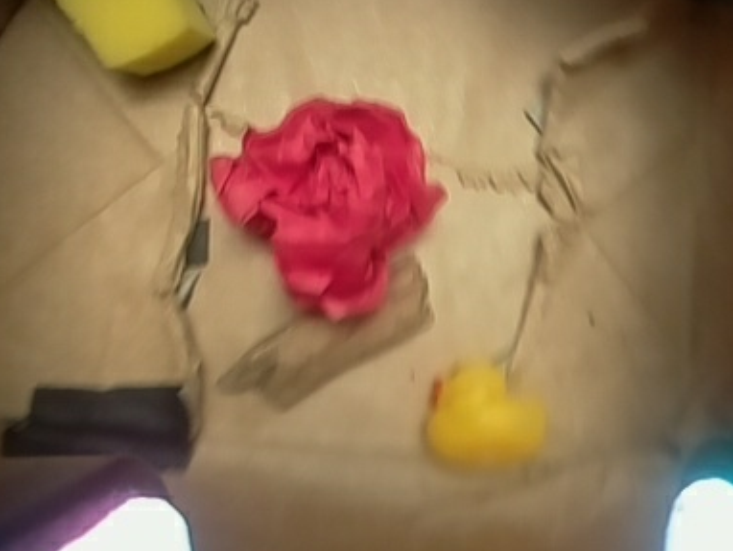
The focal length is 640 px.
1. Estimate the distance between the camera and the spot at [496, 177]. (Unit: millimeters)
198 mm.
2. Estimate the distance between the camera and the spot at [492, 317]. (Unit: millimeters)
196 mm.
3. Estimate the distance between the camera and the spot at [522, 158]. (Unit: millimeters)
198 mm.
